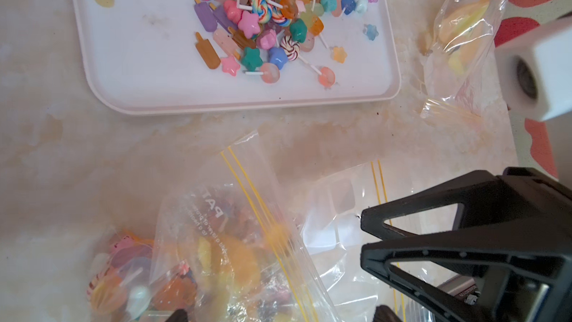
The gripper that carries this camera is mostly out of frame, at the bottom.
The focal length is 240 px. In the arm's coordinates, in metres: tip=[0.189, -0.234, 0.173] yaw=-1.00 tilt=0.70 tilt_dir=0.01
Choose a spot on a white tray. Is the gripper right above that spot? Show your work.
White tray: at (149, 75)
Going straight down, the gripper lands at: (211, 253)
Error right in the image: about -0.063 m
Error up in the image: about 0.161 m
Image right, in the arm's axes = (cos(yaw), sin(yaw)) = (cos(-1.00), sin(-1.00)) = (0.540, -0.841)
Image up, in the arm's axes = (-sin(yaw), cos(yaw)) = (0.841, 0.540)
Move = error right * image right + error up * image up = -0.063 * (0.540, -0.841) + 0.161 * (0.841, 0.540) = (0.101, 0.140) m
Target = tip + move = (0.189, -0.234) + (0.101, 0.140) = (0.290, -0.094) m
Distance to move = sqrt(0.101^2 + 0.140^2) = 0.173 m
Lined up (within 0.02 m)? 0.173 >= 0.02, so no
